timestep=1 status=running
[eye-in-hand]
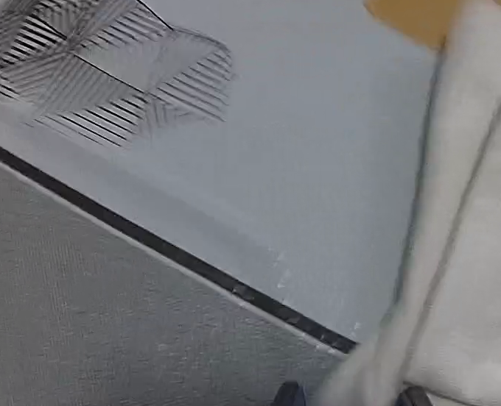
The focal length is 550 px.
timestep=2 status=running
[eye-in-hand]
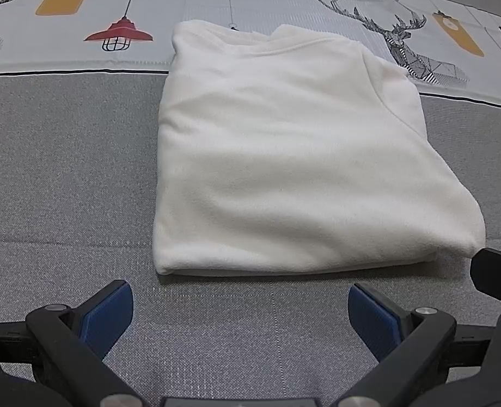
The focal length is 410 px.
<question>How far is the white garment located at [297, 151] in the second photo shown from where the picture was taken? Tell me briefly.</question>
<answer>Somewhere near 29.4 cm.</answer>
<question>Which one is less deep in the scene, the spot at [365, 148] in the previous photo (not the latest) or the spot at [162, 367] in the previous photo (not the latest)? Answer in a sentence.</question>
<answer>The closer one is the spot at [162, 367] in the previous photo (not the latest).</answer>
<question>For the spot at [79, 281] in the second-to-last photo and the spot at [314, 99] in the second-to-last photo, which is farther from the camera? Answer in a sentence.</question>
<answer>The spot at [314, 99] in the second-to-last photo is farther.</answer>
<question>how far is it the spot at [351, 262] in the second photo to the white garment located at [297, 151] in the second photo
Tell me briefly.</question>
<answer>Estimated: 8.9 cm.</answer>
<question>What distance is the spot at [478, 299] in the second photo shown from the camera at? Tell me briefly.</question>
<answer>29.2 cm or so.</answer>
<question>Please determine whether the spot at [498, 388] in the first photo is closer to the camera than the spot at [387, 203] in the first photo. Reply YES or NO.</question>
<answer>YES</answer>
